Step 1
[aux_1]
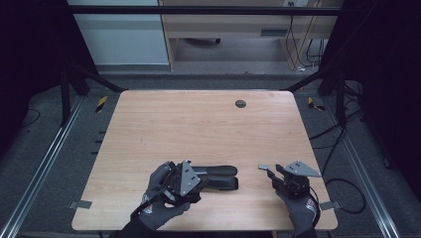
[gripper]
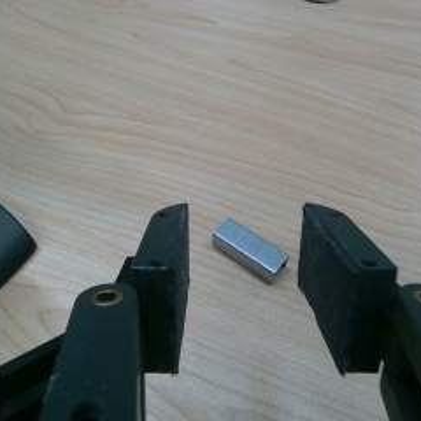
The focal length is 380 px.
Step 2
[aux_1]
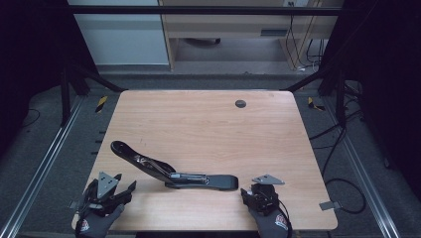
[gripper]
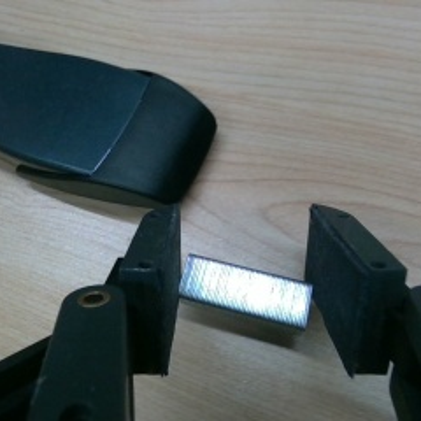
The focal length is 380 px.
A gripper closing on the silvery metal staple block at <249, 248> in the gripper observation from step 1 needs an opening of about 0.6 inches.
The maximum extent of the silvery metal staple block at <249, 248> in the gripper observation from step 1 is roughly 1.4 inches.
